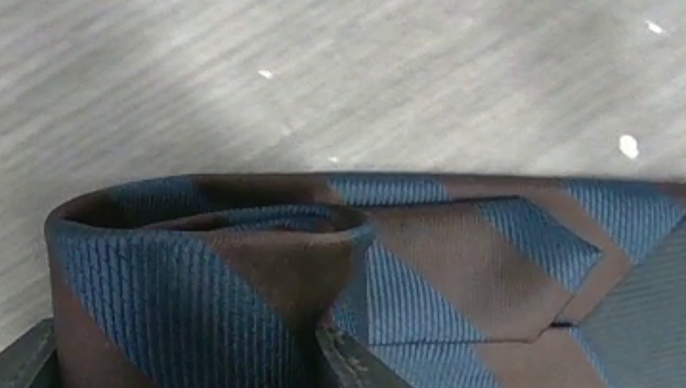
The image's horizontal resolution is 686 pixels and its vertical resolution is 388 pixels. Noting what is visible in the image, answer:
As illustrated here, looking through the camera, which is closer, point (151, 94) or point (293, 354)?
point (293, 354)

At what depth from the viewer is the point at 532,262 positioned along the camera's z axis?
20.8 cm

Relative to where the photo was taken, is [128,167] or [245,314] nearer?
[245,314]

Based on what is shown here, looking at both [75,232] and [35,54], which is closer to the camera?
[75,232]

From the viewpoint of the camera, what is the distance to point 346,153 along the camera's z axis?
19.8 cm

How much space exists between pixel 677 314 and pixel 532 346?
1.68 inches

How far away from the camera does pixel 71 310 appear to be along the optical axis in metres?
0.12

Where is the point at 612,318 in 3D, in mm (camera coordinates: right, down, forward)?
(66, 32, 220)

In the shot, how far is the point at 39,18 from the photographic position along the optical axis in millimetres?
169

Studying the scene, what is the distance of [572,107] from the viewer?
0.22 m

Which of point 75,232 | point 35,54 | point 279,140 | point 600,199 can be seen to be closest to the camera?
point 75,232

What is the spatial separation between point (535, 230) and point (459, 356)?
3.5 centimetres

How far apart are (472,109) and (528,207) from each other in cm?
2.7

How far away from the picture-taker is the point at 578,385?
0.22 metres

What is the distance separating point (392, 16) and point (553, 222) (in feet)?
0.21

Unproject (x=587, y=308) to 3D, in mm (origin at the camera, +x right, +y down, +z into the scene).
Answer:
(60, 29, 217)

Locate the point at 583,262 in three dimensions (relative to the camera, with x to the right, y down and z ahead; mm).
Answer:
(58, 17, 214)

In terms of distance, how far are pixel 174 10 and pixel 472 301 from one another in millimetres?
97

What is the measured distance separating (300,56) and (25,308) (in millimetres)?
85

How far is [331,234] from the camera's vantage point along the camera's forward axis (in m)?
0.13

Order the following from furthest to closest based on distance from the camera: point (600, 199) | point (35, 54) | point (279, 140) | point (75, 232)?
point (600, 199)
point (279, 140)
point (35, 54)
point (75, 232)

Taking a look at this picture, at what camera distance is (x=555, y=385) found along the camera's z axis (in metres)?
0.22

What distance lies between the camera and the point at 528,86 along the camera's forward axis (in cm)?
21.1
